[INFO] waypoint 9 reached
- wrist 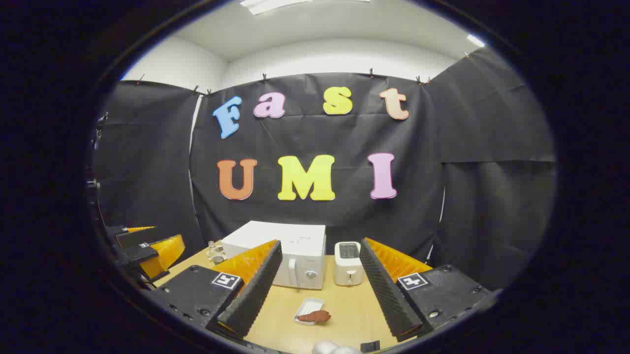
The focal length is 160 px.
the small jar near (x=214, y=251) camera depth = 52.9 cm.
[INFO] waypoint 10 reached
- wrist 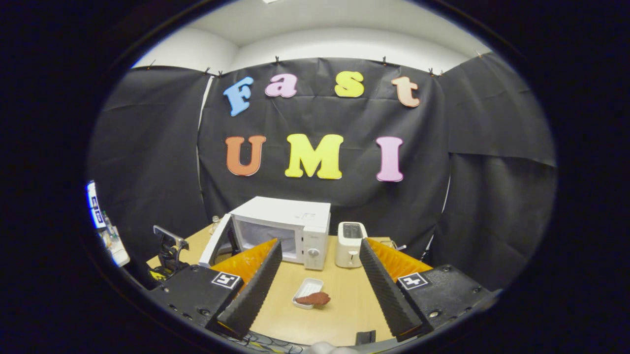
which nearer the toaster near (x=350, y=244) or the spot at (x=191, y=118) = The toaster near (x=350, y=244).
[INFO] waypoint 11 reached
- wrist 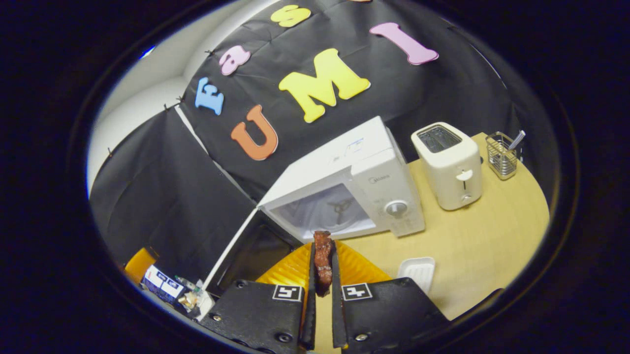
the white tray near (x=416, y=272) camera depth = 22.1 cm.
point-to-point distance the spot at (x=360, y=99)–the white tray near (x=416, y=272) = 70.3 cm.
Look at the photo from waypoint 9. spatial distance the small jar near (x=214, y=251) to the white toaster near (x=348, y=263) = 58.5 cm.
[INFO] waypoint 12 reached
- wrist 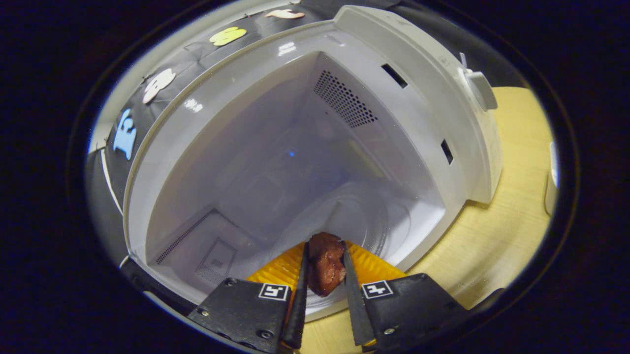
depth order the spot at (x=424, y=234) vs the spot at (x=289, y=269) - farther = The spot at (x=424, y=234).
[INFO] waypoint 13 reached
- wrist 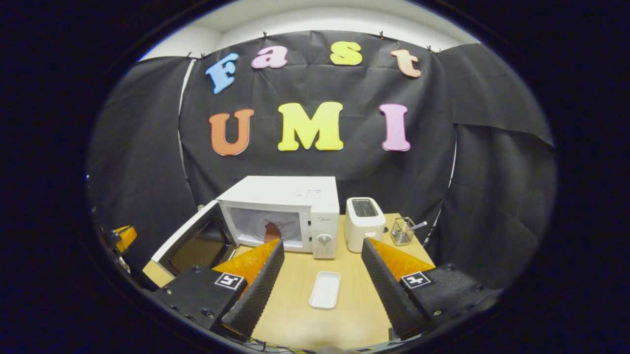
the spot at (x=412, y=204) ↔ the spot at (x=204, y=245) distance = 112.5 cm.
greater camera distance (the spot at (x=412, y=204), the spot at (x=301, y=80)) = The spot at (x=412, y=204).
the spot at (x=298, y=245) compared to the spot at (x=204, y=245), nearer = The spot at (x=204, y=245).
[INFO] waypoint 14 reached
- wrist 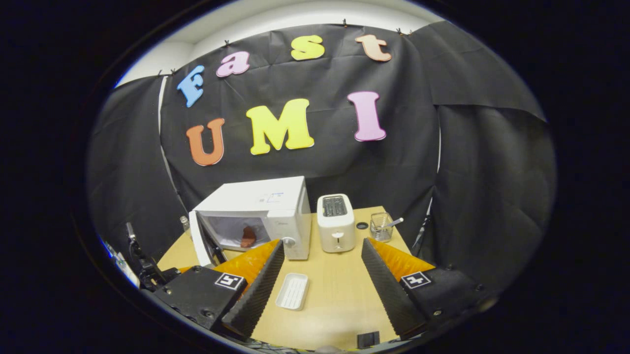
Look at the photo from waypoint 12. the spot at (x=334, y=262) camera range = 10.0 cm.
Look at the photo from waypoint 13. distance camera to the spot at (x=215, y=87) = 69.5 cm.
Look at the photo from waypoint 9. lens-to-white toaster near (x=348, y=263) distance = 53.8 cm.
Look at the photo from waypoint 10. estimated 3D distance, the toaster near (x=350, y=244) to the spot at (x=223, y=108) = 130.8 cm.
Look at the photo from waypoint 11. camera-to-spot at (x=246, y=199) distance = 103.7 cm.
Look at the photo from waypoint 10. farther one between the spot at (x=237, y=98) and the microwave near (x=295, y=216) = The spot at (x=237, y=98).
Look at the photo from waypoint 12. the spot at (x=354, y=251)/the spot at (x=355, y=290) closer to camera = The spot at (x=355, y=290).
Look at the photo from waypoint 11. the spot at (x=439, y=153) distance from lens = 26.9 cm.
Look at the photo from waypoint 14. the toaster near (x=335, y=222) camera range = 48.6 cm.
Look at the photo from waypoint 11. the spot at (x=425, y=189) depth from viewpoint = 41.0 cm.
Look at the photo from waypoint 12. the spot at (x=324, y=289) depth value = 8.6 cm.
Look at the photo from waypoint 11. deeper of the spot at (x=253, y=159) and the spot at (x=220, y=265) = The spot at (x=253, y=159).
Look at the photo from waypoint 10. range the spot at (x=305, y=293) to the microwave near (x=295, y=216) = 35.3 cm.
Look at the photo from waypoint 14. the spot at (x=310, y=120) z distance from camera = 79.0 cm.
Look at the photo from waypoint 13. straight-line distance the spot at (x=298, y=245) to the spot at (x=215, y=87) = 115.7 cm.
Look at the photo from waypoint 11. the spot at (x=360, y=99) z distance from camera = 57.3 cm.
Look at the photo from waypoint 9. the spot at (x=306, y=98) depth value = 97.0 cm.
